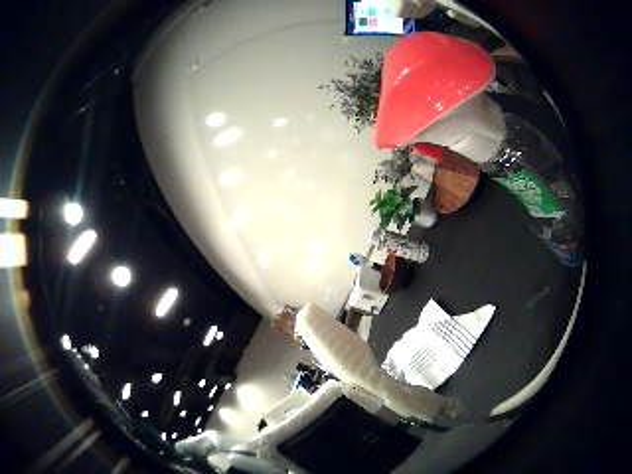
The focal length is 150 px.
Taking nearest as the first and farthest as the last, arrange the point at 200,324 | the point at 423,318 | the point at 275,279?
the point at 423,318, the point at 275,279, the point at 200,324

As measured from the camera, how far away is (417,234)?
0.57m

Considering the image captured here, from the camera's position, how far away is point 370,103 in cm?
32.9

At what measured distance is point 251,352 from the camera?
4.83 metres

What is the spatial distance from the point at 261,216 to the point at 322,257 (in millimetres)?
616

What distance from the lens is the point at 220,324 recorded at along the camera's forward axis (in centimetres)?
385.6

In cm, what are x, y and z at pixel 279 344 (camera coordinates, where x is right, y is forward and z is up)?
(-138.8, 512.7, -449.6)

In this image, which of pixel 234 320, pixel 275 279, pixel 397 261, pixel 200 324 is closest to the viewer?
pixel 397 261

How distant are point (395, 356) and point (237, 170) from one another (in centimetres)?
127.0

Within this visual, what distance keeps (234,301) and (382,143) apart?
583.7cm

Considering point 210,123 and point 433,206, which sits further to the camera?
point 210,123

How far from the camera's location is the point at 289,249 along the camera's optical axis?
1.37 meters

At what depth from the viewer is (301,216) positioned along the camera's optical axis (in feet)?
3.38

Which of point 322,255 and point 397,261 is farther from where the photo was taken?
point 322,255

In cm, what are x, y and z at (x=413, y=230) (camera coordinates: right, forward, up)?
(47.1, 62.6, 1.8)

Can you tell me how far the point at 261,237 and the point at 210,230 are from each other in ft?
4.70

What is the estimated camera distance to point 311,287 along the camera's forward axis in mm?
1732

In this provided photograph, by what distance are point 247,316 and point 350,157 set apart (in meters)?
6.57

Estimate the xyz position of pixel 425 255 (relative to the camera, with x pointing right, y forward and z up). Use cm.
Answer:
(37.9, 43.2, -7.4)

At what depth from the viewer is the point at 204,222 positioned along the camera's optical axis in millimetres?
2092

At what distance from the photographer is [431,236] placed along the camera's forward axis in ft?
1.45

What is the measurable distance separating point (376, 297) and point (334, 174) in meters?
0.67
